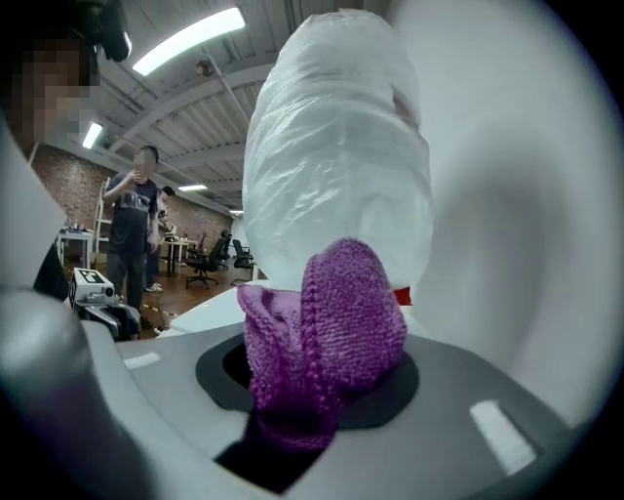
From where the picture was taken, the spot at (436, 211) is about 300 mm away.
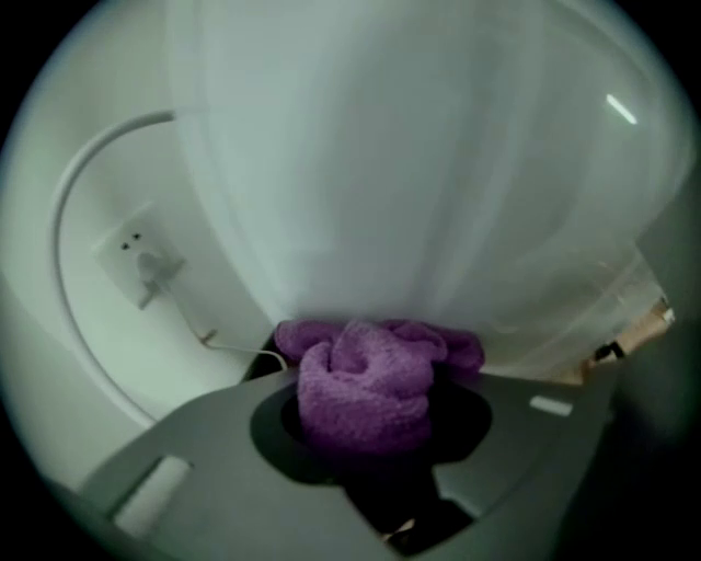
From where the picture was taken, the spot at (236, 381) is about 267 mm away.
